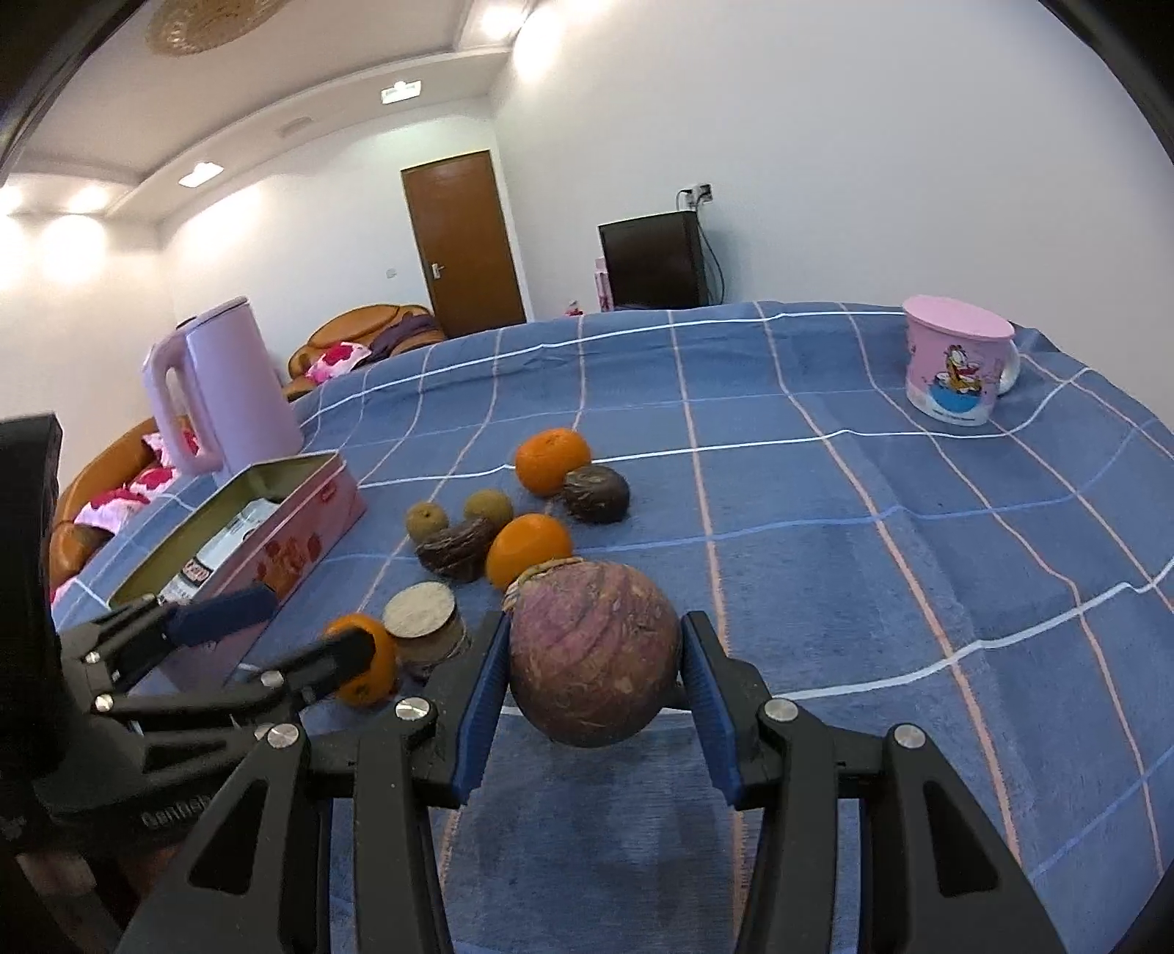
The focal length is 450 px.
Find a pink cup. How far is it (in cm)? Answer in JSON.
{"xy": [963, 359], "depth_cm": 23.5}
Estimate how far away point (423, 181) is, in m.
3.210
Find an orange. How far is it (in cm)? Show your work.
Position in the image: (544, 461)
Edges: (522, 485), (578, 433)
Apparent size = √((578 - 522)² + (485 - 433)²) = 76 px
Physical size ≈ 4.5 cm
Distance from the camera = focal length × physical size / apparent size = 450 × 4.5 / 76 = 26.6 cm
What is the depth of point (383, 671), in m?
0.156
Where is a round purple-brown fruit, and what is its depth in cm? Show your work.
Position in the image: (593, 630)
Edges: (511, 654), (678, 654)
Apparent size = 678 - 511 = 167 px
Physical size ≈ 3.9 cm
Distance from the camera = focal length × physical size / apparent size = 450 × 3.9 / 167 = 10.5 cm
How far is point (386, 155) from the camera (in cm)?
292.8
